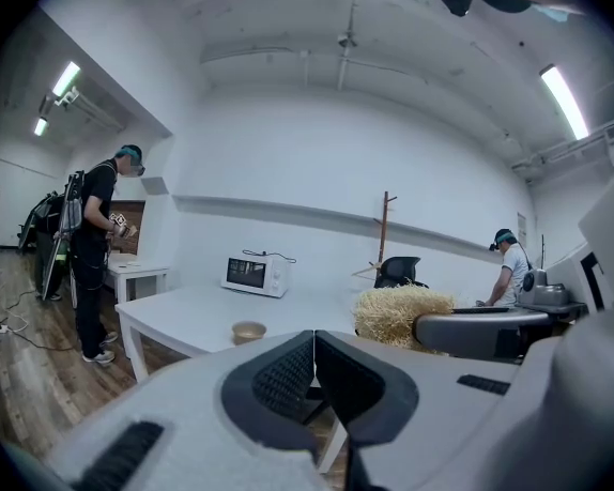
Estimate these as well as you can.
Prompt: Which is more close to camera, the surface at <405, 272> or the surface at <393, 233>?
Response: the surface at <405, 272>

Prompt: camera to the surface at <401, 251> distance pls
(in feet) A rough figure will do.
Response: about 5 feet

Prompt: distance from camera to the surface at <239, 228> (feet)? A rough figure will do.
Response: about 5 feet

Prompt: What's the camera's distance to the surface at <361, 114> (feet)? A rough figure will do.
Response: about 5 feet

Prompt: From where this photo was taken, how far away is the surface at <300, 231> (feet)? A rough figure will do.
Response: about 5 feet

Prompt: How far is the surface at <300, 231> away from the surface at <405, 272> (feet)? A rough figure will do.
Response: about 3 feet

